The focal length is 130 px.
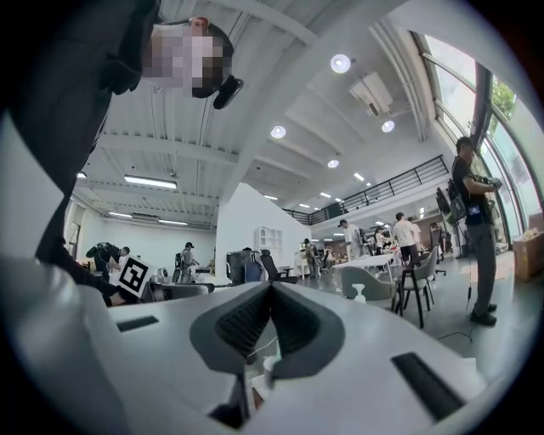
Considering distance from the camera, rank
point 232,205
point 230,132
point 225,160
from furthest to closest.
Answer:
point 232,205
point 225,160
point 230,132

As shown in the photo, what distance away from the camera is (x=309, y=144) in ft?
19.236

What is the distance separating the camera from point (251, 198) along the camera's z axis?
4.410 metres

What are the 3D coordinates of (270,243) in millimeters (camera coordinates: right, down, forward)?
(-108, 957, 4391)

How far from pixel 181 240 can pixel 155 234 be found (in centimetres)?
109.8

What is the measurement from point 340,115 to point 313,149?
86.23 inches

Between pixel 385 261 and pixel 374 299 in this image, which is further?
pixel 385 261

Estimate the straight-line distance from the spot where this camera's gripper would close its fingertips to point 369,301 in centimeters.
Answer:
109.0

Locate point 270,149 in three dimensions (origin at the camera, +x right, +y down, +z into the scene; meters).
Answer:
(-0.153, -3.262, 5.874)

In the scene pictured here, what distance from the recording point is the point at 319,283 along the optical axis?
3.570 m

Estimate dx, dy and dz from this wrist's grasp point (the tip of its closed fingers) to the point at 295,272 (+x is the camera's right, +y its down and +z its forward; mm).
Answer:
(847, 2144, 4598)

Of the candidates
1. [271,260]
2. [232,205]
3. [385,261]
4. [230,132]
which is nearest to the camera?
[385,261]

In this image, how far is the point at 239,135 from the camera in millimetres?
1696

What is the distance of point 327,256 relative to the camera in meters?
5.650

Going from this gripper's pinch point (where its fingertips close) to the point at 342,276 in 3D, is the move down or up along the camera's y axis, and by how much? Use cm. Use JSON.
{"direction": "down", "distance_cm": 44.4}

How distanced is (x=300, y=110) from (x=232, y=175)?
13.934ft

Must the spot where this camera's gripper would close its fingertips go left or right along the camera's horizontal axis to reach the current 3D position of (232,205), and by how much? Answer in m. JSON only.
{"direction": "left", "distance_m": 1.254}

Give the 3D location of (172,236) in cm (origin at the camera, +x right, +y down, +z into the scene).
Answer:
(-395.0, 80.6, 421.4)

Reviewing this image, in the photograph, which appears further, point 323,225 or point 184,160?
point 323,225

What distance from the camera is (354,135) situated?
4.983m

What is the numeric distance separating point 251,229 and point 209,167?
91.53 inches

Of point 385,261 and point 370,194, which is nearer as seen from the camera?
point 385,261

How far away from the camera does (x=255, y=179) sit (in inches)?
286.36

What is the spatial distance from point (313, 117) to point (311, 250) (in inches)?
211.82

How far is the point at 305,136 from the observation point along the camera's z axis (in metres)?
5.366

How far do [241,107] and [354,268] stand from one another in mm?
2061

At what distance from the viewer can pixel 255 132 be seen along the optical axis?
141.6cm
